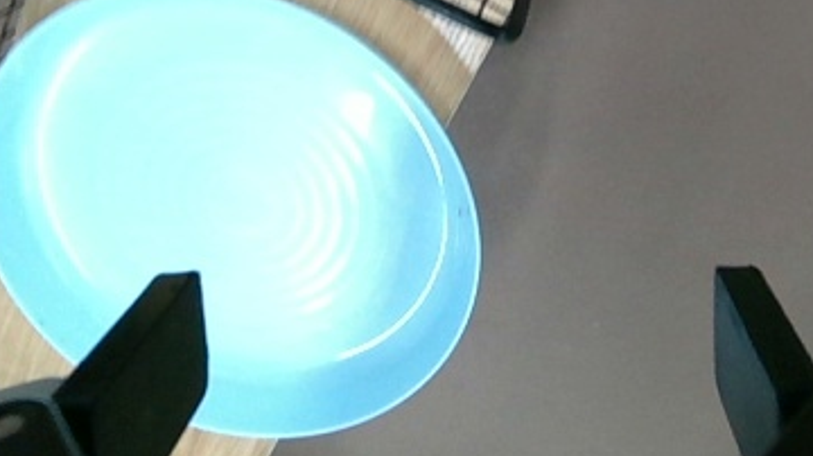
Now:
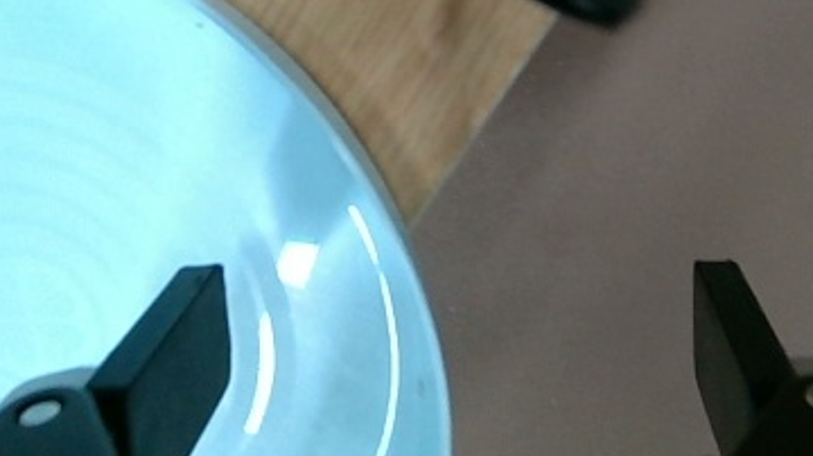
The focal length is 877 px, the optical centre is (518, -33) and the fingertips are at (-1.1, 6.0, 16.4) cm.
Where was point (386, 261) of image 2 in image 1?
[436, 145]
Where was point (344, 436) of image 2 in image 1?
[420, 246]
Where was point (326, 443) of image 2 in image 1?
[410, 251]
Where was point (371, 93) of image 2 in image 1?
[416, 60]
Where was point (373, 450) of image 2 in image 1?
[437, 251]
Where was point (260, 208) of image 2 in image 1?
[364, 126]
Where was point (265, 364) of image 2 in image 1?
[373, 212]
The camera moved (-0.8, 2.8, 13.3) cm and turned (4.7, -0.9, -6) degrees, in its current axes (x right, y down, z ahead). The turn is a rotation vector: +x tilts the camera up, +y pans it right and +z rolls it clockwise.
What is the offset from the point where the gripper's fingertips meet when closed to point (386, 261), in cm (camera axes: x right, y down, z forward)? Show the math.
Match in image 1: (436, 145)
Lens distortion: small
Without the rotation = (436, 145) rotated by (-4.7, 0.9, 6) degrees = (426, 212)
Shift in y = 212 - 261 = -49 px
Pixels from centre = 212 - (-33) = 245 px
Depth = (focal length · move down - pixels from centre · move ahead) / shift = (877 · 2.8 - 245 · 13.3) / (-49) = (2455.6 - 3258.5) / (-49) = -802.9 / (-49) = 16.4 cm
Right of the camera = (x - centre x) · depth / focal length = (386 - 518) · 16.4 / 877 = -2.5 cm
Down from the camera = (y - centre y) · depth / focal length = (261 - (-33)) · 16.4 / 877 = 5.5 cm
From the fingertips = (right, down, depth) - fingertips = (-2.5, 5.5, 16.4) - (-1.1, 6.0, 16.4) = (-1.4, -0.5, 0.0) cm
Is that point where the fingertips would close? yes
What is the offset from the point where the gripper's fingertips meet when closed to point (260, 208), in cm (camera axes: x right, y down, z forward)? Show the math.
Match in image 1: (364, 126)
Lens distortion: small
Without the rotation = (364, 126) rotated by (-4.7, 0.9, 6) degrees = (356, 184)
Shift in x = 356 - 260 = 96 px
Pixels from centre = 356 - 518 = -162 px
Depth = (focal length · move right - pixels from centre · move ahead) / shift = (877 · (-0.8) - (-162) · 13.3) / 96 = (-701.6 - (-2154.6)) / 96 = 1453 / 96 = 15.1 cm
Right of the camera = (x - centre x) · depth / focal length = (260 - 518) · 15.1 / 877 = -4.4 cm
Down from the camera = (y - centre y) · depth / focal length = (208 - (-33)) · 15.1 / 877 = 4.1 cm
From the fingertips = (right, down, depth) - fingertips = (-4.4, 4.1, 15.1) - (-1.1, 6.0, 16.4) = (-3.3, -1.9, -1.3) cm
Is that point where the fingertips would close? no
